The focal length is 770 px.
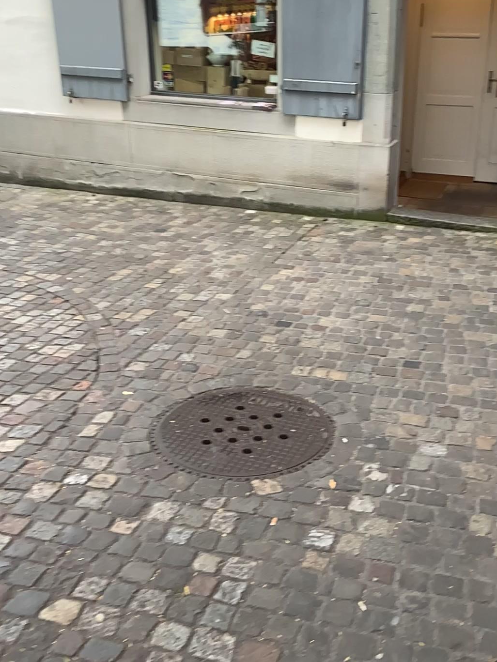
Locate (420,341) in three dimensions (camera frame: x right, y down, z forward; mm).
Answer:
(858, 54, 3852)

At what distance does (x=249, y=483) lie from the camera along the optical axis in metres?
2.78

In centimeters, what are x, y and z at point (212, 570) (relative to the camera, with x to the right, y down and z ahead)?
(-10, 71, 233)

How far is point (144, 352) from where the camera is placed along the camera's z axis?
389cm

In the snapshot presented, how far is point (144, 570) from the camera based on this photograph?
2348 mm

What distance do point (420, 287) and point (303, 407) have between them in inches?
63.1

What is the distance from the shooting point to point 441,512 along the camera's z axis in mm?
2558

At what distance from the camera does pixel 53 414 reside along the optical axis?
333 cm

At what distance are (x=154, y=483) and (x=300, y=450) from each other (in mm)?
567

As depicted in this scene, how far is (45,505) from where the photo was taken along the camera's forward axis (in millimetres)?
2690

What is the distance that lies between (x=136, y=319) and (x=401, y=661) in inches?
106

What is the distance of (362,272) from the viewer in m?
4.88

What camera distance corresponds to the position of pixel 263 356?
3.79 metres

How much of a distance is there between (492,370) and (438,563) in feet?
4.64

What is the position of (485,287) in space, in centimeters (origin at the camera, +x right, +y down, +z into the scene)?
(140, -26, 452)

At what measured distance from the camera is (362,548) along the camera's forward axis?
2.40m
